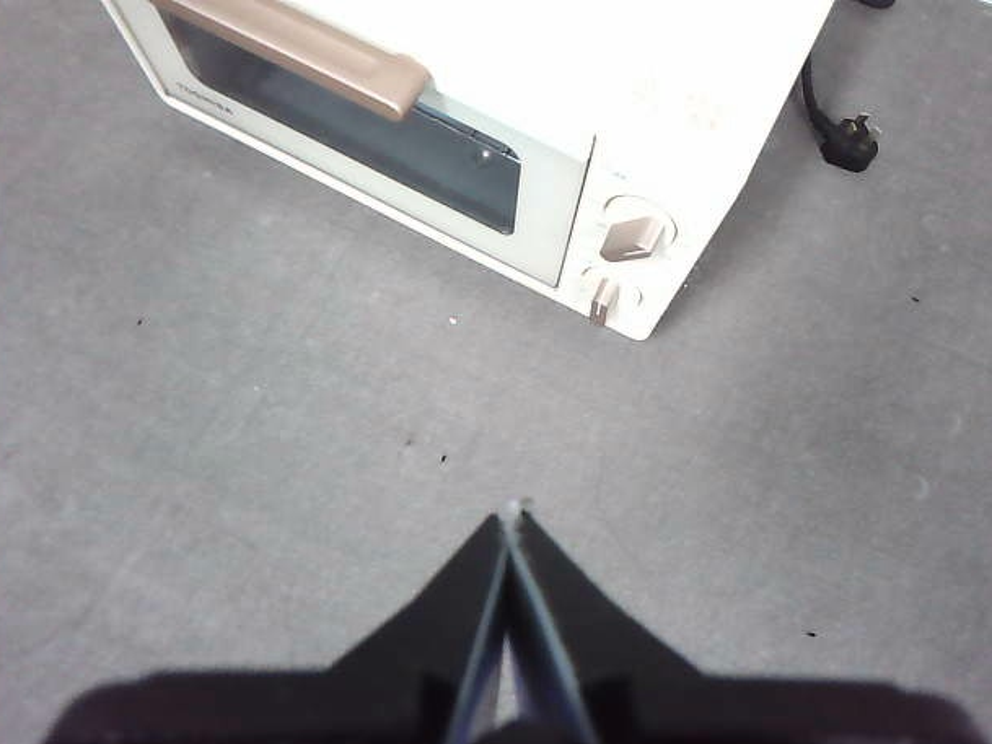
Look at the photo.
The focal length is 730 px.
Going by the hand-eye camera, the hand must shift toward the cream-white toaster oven up.
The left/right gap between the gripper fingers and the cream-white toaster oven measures 2.6cm right.
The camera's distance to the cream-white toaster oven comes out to 32.4cm.
